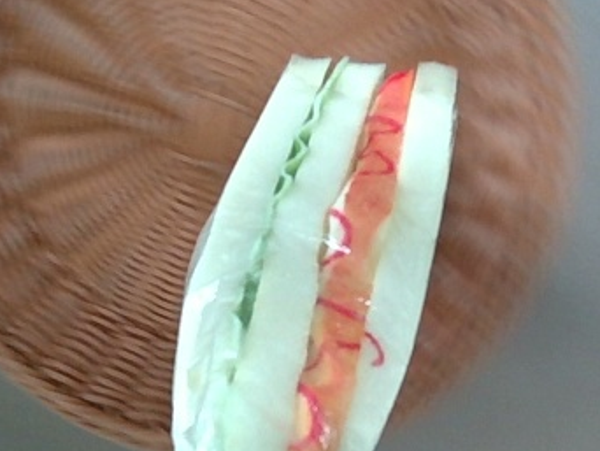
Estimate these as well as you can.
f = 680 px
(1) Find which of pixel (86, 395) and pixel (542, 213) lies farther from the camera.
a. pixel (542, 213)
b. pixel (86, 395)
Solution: b. pixel (86, 395)
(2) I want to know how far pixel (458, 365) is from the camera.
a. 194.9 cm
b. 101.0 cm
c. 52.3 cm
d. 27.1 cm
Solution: d. 27.1 cm
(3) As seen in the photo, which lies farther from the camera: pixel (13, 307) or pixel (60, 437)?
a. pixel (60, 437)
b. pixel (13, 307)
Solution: a. pixel (60, 437)
